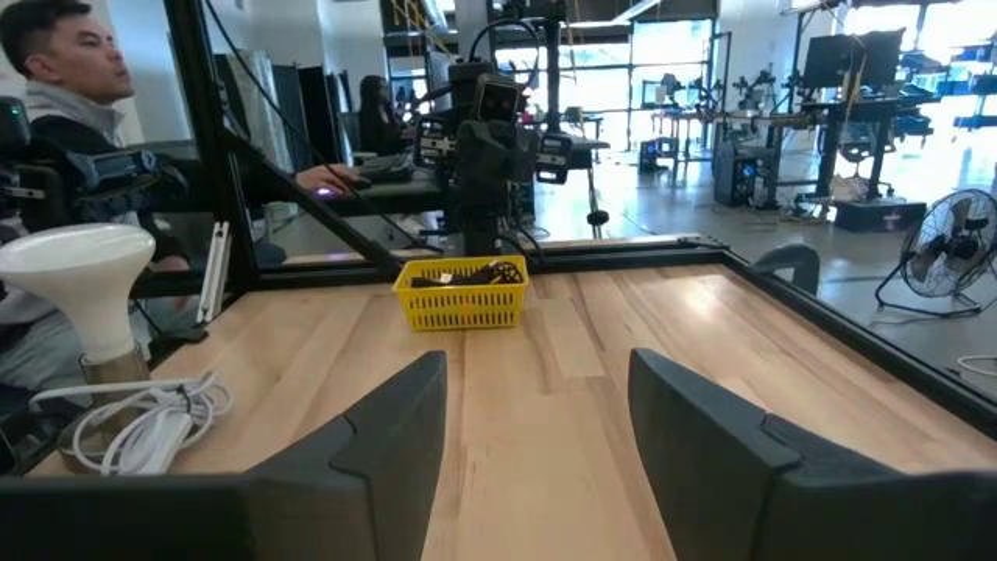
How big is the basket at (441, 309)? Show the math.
Actual size ~ 14.1 cm
Opposite edges: (398, 297), (524, 290)
Apparent size = sqrt((524 - 398)**2 + (297 - 290)**2) = 126 px
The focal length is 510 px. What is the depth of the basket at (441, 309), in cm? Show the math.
Depth = focal length * actual size / apparent size = 510 * 14.1 / 126 = 57.1 cm
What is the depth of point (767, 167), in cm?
472.0
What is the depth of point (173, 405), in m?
0.413
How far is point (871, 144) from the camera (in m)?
4.084
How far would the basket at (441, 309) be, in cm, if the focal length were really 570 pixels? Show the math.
Depth = focal length * actual size / apparent size = 570 * 14.1 / 126 = 63.8 cm
